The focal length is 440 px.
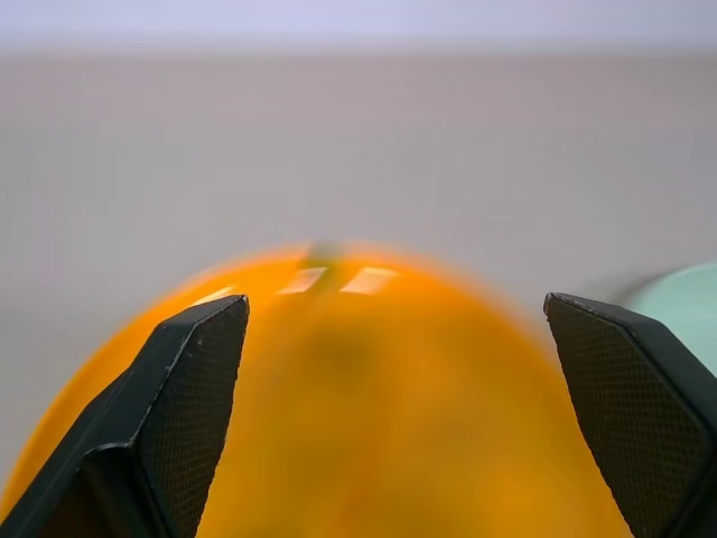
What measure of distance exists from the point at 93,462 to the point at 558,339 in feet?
0.30

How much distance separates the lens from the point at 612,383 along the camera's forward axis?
0.251 ft

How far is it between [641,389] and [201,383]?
72mm

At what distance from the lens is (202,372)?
7.6 cm

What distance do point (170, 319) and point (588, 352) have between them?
3.12 inches

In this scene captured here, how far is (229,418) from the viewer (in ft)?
0.29

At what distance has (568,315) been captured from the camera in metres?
0.09

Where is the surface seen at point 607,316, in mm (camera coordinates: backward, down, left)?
(-80, 8, -46)

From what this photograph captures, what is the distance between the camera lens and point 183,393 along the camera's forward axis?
0.222 feet

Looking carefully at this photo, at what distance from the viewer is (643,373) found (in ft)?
0.22

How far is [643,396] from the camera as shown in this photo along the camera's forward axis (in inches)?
2.68

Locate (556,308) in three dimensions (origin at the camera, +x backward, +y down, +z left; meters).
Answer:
(-0.100, 0.009, -0.045)

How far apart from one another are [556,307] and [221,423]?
0.08 m

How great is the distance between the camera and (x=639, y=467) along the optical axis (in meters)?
0.07

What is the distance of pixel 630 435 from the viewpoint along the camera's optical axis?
7.2 cm

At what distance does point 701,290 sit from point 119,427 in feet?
0.86

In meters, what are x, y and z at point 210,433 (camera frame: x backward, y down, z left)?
(-0.077, 0.029, 0.027)

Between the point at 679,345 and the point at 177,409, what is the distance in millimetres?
80
